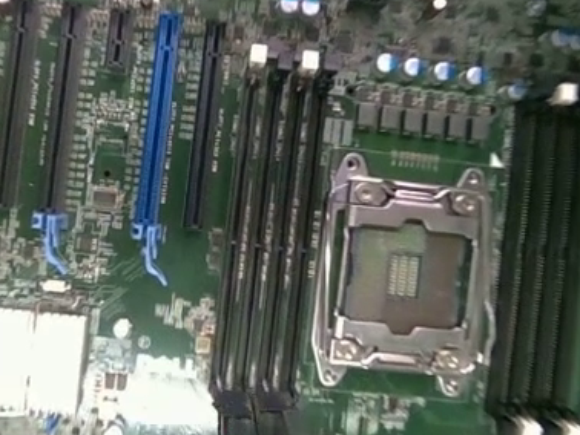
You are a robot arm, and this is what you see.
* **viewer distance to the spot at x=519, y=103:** 0.283 m
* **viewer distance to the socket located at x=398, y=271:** 0.276 m
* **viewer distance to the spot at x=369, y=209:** 0.268 m
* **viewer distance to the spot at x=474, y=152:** 0.283 m
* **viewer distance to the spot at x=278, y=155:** 0.266 m
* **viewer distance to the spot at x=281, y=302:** 0.268 m
